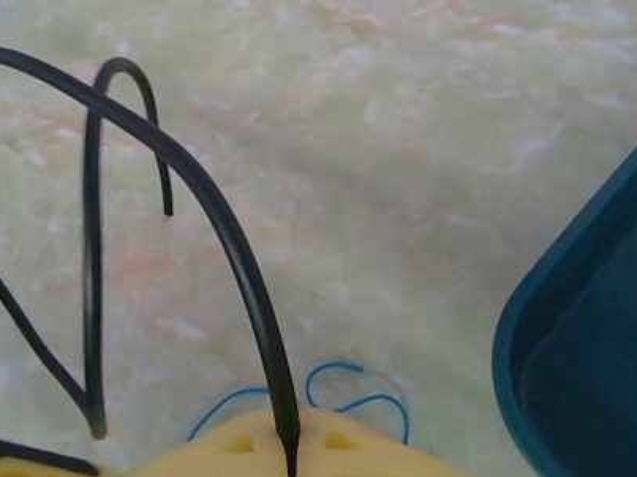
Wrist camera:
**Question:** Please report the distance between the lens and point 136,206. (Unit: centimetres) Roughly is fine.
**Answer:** 35 cm

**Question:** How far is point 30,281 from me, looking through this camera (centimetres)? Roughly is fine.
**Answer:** 34 cm

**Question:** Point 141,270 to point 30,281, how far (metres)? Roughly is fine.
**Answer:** 0.07 m

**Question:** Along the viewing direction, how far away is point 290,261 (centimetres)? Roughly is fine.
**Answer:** 32 cm

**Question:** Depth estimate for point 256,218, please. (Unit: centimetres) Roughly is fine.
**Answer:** 33 cm

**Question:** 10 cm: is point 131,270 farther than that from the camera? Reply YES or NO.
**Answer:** YES

